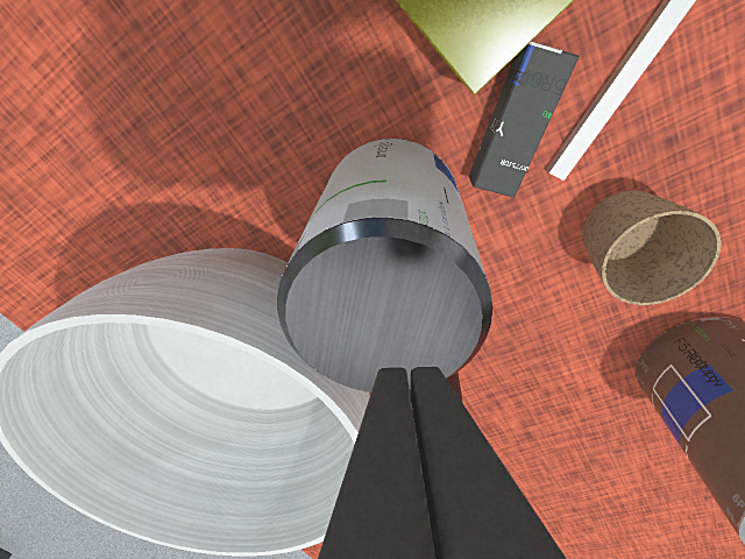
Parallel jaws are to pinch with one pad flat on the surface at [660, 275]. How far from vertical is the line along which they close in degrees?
84°.
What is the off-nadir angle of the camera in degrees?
32°.
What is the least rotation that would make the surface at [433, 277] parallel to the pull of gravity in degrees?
90°.
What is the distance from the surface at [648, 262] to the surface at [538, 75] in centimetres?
12.4 cm.
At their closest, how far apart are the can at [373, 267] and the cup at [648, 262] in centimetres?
6.7 cm.
